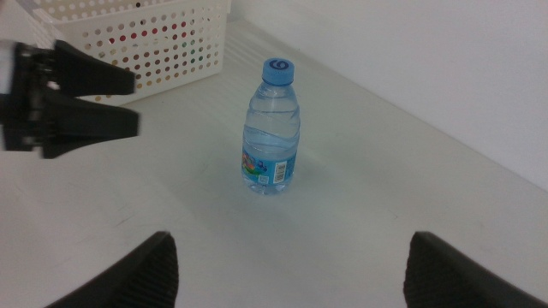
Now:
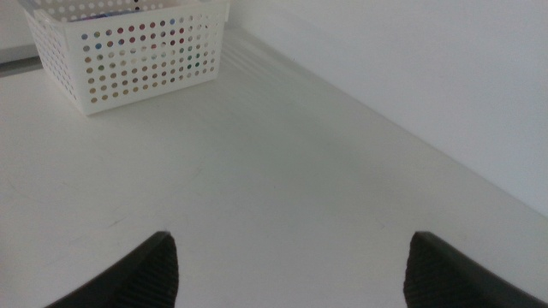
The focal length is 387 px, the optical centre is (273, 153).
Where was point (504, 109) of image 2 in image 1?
[519, 93]
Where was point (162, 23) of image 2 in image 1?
[163, 17]
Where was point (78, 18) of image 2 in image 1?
[78, 16]
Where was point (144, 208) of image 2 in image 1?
[151, 206]
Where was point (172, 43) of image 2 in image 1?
[174, 37]
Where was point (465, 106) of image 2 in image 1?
[477, 91]
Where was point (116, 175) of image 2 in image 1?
[123, 174]
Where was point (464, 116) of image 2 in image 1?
[477, 102]
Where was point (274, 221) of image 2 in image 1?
[284, 215]
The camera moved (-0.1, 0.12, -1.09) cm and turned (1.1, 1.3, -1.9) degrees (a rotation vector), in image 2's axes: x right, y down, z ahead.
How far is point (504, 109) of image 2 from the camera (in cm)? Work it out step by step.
Same point in image 1: (519, 93)
Lens distortion: small
With the camera's turn undone = (519, 93) rotated by (-1.1, -1.3, 1.9) degrees = (508, 109)
Parallax in x = 508 - 504 = 4 px, too small to triangulate
Depth by eye ≈ 54.1 cm
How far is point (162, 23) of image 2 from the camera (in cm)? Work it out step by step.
Same point in image 1: (163, 17)
Lens distortion: small
With the camera's turn undone = (163, 17) rotated by (-1.1, -1.3, 1.9) degrees = (159, 21)
Parallax in x = 159 - 162 = -3 px, too small to triangulate
Depth by eye ≈ 54.8 cm
